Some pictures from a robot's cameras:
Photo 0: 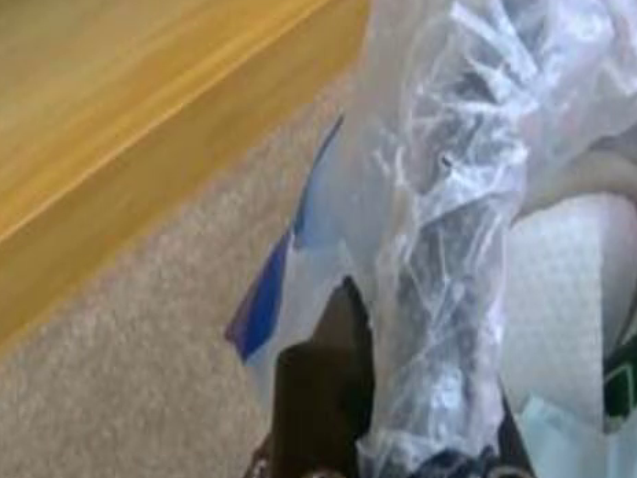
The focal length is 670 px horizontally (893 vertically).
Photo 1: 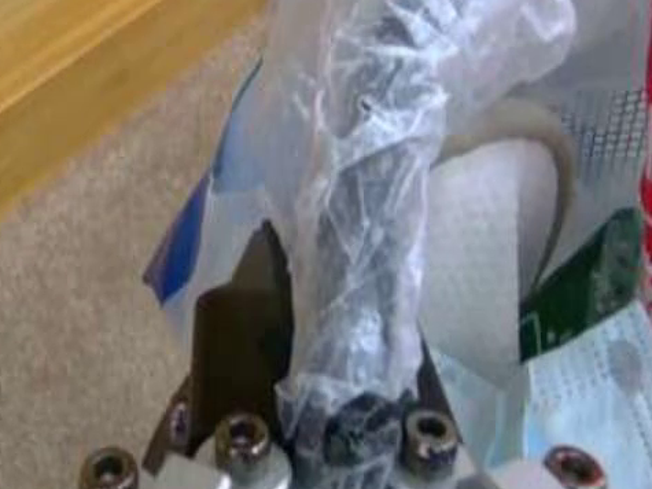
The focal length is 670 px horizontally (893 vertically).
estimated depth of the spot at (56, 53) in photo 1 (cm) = 54
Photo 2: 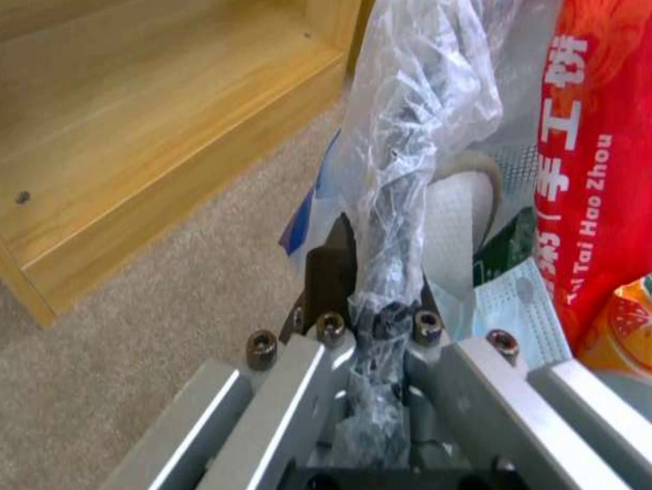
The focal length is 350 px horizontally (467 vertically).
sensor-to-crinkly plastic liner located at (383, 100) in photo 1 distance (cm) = 12
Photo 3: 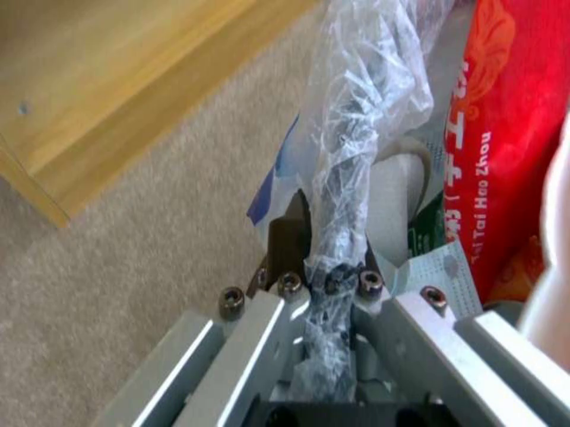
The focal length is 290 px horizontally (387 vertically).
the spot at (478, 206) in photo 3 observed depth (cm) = 17
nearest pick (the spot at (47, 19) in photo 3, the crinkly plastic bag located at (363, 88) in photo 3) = crinkly plastic bag located at (363, 88) in photo 3
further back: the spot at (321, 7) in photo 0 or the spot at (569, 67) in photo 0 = spot at (321, 7) in photo 0
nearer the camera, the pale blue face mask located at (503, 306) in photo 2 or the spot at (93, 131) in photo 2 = pale blue face mask located at (503, 306) in photo 2
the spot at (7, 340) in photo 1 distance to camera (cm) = 49
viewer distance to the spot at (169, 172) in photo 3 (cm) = 46
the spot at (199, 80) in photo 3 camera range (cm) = 48
